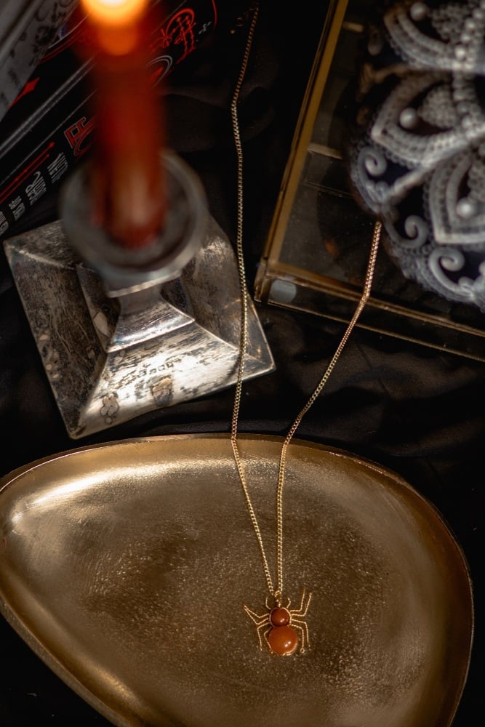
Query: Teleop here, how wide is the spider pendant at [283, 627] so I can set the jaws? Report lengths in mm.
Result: approx. 20mm
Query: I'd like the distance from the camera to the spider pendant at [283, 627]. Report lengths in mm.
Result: approx. 365mm
